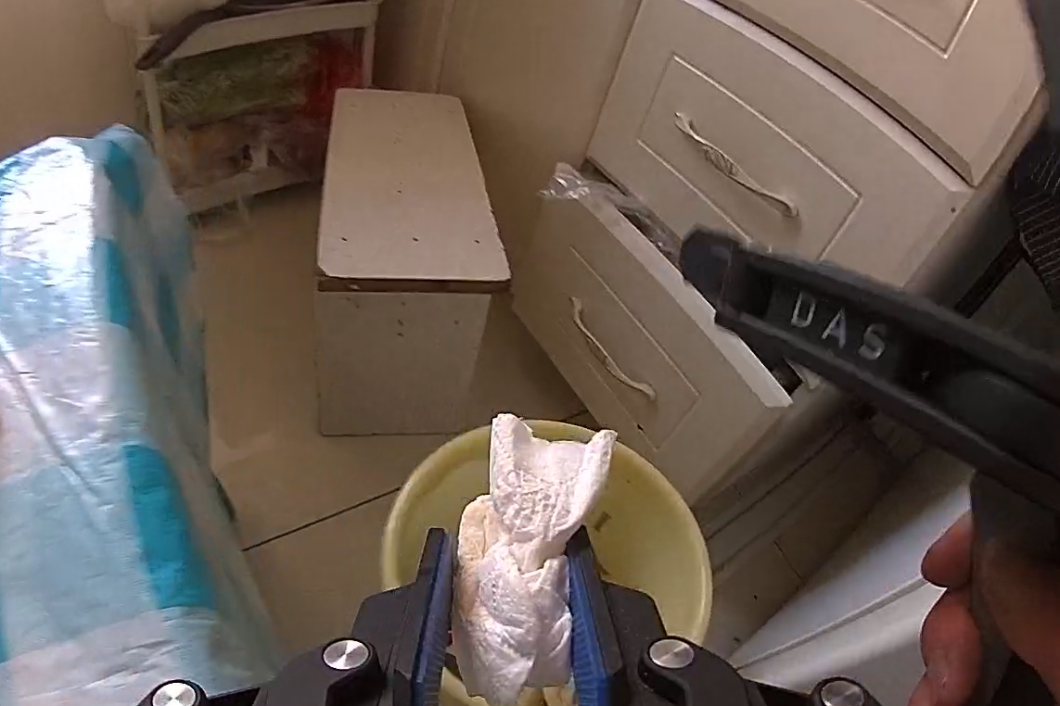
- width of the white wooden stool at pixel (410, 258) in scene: 16.6 cm.
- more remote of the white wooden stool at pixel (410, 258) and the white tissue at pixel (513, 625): The white wooden stool.
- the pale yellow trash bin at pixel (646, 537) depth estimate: 42.4 cm.
